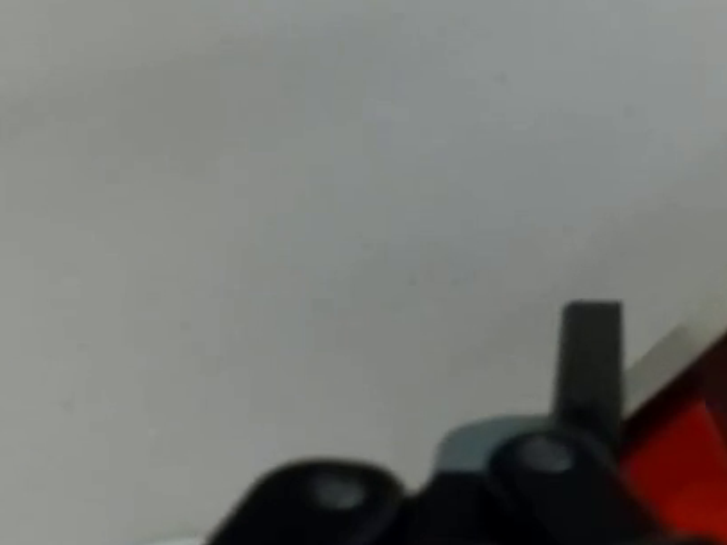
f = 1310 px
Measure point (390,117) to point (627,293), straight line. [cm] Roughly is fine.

5 cm

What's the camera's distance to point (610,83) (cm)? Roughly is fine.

23 cm

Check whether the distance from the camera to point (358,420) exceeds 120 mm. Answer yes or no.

yes

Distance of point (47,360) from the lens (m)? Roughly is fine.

0.25 m

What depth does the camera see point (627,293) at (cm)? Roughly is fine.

23 cm

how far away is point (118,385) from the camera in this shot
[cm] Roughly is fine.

25 cm

